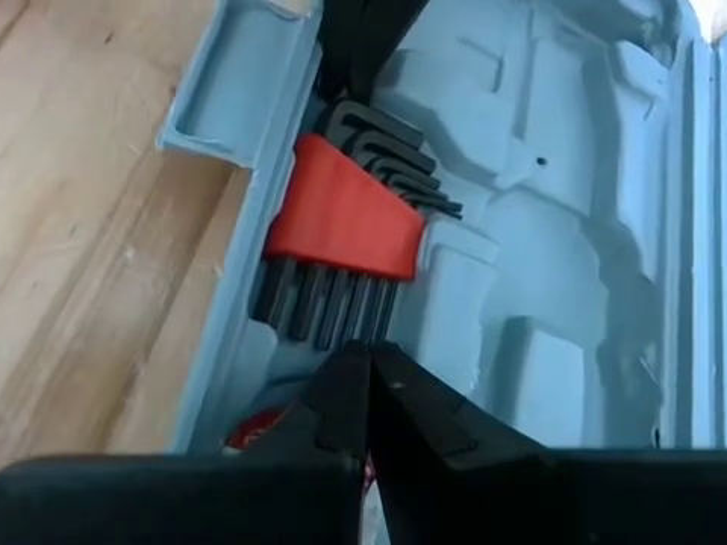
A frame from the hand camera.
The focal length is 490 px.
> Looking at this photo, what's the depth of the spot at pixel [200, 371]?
0.084 m
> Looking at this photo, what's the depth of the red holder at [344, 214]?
0.102 m
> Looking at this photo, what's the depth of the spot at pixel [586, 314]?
0.137 m
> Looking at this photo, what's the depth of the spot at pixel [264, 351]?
0.091 m
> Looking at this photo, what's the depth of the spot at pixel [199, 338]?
0.091 m
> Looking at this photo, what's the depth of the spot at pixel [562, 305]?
0.134 m
